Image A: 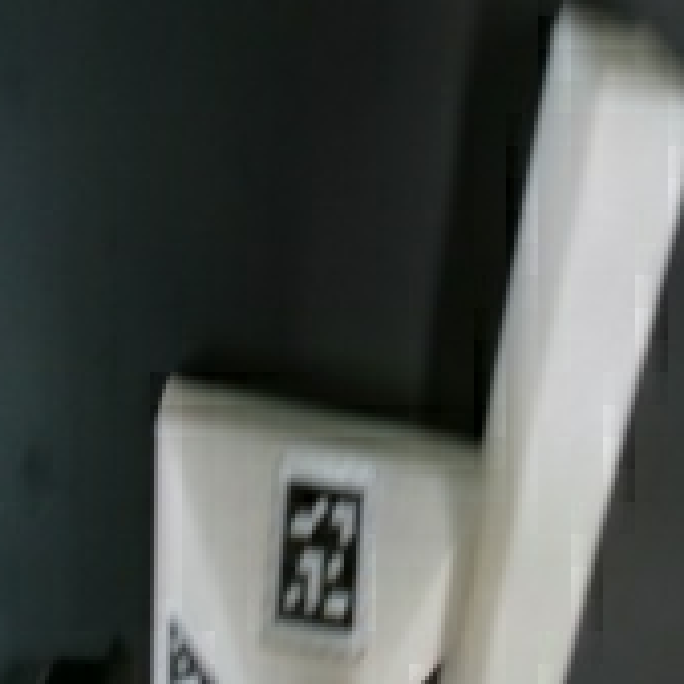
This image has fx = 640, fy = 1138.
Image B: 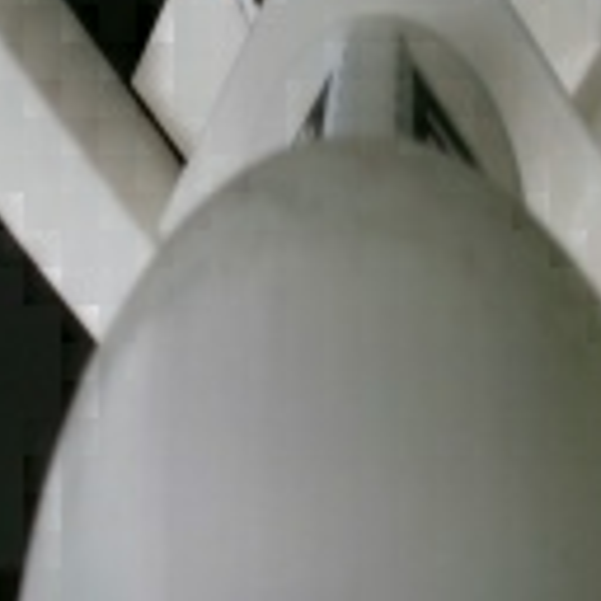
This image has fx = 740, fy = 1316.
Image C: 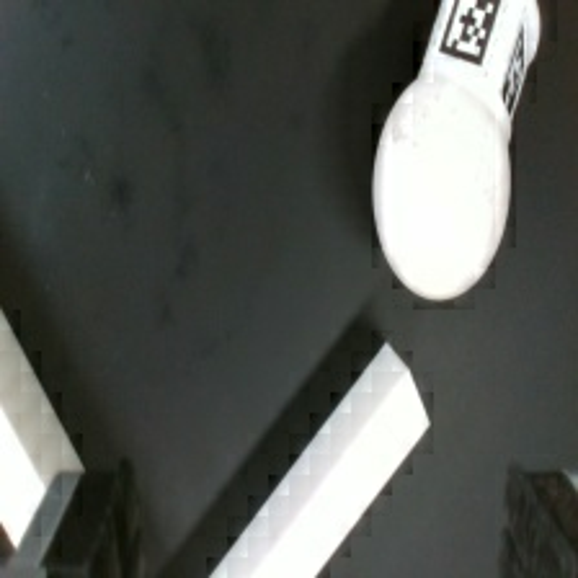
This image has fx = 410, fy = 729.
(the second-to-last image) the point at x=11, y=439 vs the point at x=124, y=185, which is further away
the point at x=11, y=439

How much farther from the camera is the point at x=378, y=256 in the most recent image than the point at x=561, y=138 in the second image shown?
4.1 inches

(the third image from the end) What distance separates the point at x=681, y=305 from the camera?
6.5 inches

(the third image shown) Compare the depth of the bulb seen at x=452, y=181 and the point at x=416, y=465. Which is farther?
the point at x=416, y=465

